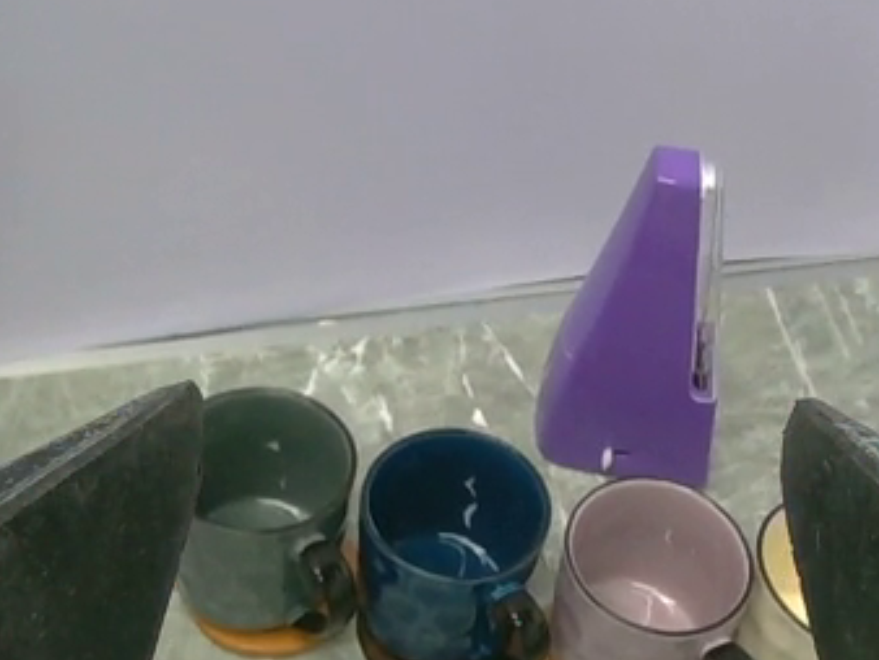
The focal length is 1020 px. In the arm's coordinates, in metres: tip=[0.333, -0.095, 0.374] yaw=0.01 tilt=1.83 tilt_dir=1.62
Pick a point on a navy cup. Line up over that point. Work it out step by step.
Navy cup: pixel (456, 505)
Spot straight below the gripper: below the image
Offset right in the image: about 0.010 m
Offset up in the image: about 0.254 m
Image right, in the arm's axes = (cos(yaw), sin(yaw)) = (cos(0.01), sin(0.01)) = (1.000, 0.010)
Image up, in the arm's axes = (-sin(yaw), cos(yaw)) = (-0.010, 1.000)
Move = offset right * image right + offset up * image up = 0.010 * (1.000, 0.010) + 0.254 * (-0.010, 1.000) = (0.007, 0.254) m
Target = tip + move = (0.333, -0.095) + (0.007, 0.254) = (0.340, 0.159) m
Distance to move = sqrt(0.007^2 + 0.254^2) = 0.254 m
Lined up to begin with (within 0.02 m)? 0.254 >= 0.02, so no
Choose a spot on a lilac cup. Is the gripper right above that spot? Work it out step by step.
Lilac cup: pixel (656, 562)
Spot straight below the gripper: below the image
Offset right in the image: about 0.114 m
Offset up in the image: about 0.236 m
Image right, in the arm's axes = (cos(yaw), sin(yaw)) = (cos(0.01), sin(0.01)) = (1.000, 0.010)
Image up, in the arm's axes = (-sin(yaw), cos(yaw)) = (-0.010, 1.000)
Move = offset right * image right + offset up * image up = 0.114 * (1.000, 0.010) + 0.236 * (-0.010, 1.000) = (0.112, 0.237) m
Target = tip + move = (0.333, -0.095) + (0.112, 0.237) = (0.445, 0.142) m
Distance to move = sqrt(0.112^2 + 0.237^2) = 0.262 m
Lined up (within 0.02 m)? 0.262 >= 0.02, so no
